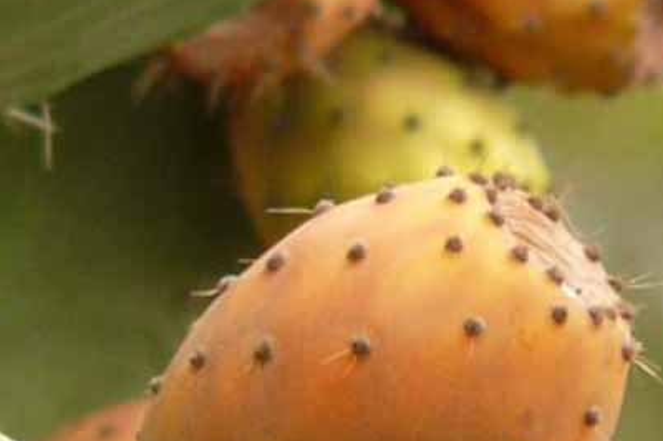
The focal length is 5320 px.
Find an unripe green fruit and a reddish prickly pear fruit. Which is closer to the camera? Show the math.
Unripe green fruit: at (370, 128), depth ~ 92.4 cm
Reddish prickly pear fruit: at (380, 411), depth ~ 74.0 cm
Compare the depths: 74.0 < 92.4
Closer to the camera: reddish prickly pear fruit
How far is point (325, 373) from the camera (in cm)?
74.1
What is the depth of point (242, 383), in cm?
75.1
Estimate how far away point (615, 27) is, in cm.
91.9
